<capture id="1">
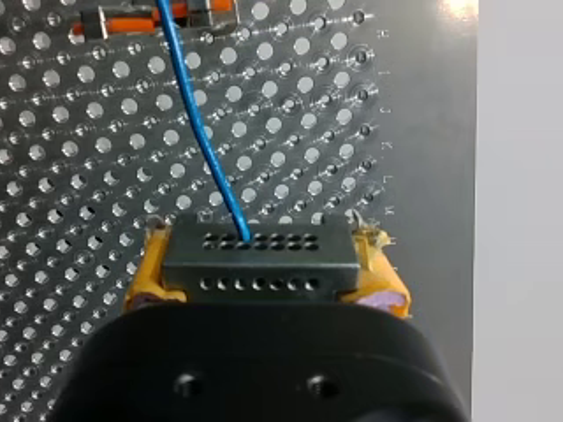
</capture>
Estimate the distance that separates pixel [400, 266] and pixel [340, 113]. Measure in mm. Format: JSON {"estimate_mm": 104}
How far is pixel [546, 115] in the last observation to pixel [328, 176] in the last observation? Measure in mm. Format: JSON {"estimate_mm": 127}
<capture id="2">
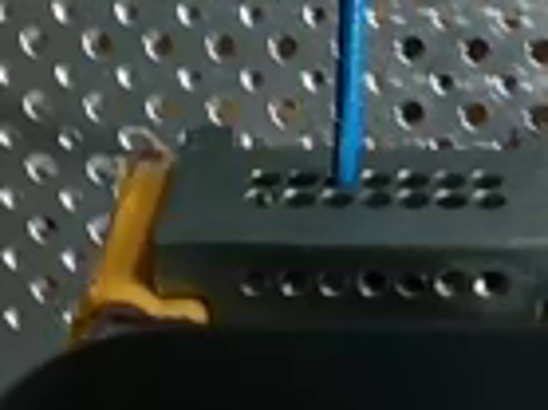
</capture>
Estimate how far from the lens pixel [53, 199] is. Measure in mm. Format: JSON {"estimate_mm": 393}
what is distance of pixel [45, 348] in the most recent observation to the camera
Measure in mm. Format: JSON {"estimate_mm": 405}
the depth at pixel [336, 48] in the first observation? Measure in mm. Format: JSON {"estimate_mm": 286}
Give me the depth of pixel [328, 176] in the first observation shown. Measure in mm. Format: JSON {"estimate_mm": 312}
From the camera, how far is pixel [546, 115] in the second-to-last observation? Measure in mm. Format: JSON {"estimate_mm": 307}
